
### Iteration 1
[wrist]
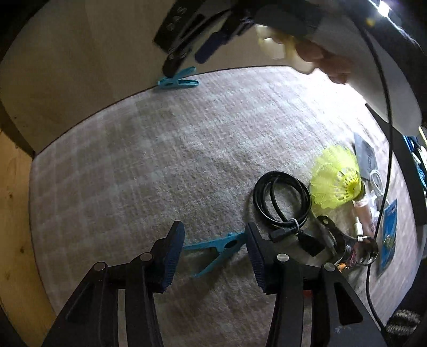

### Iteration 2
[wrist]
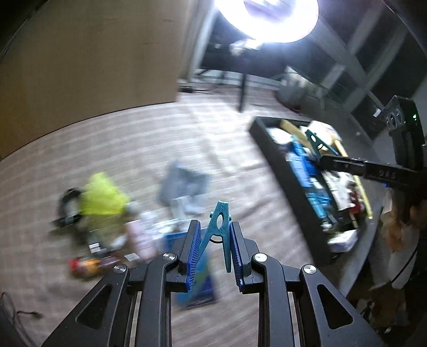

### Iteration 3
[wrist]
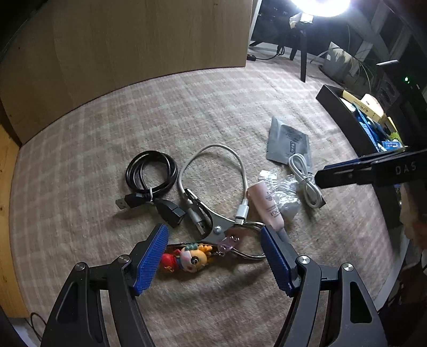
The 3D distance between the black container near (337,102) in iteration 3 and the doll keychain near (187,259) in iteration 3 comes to 40.9 cm.
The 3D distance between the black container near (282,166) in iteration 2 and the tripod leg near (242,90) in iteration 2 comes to 24.2 cm.
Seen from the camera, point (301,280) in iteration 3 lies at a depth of 6.0 cm.
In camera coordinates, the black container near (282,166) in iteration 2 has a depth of 31.7 cm.
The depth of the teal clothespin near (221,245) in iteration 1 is 12.6 cm.
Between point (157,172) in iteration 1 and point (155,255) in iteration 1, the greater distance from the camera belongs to point (157,172) in iteration 1.
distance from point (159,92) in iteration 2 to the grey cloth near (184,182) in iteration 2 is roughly 23.6 cm
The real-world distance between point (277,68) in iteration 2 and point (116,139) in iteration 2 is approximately 69.5 cm.
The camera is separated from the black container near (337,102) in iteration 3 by 26.1 cm.
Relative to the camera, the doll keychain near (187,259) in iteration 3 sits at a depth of 12.7 cm.
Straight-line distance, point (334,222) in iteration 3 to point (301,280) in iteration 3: 17.6 cm.
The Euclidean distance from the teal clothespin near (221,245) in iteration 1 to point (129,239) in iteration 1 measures 8.3 cm.
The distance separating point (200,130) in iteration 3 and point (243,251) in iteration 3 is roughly 16.0 cm.
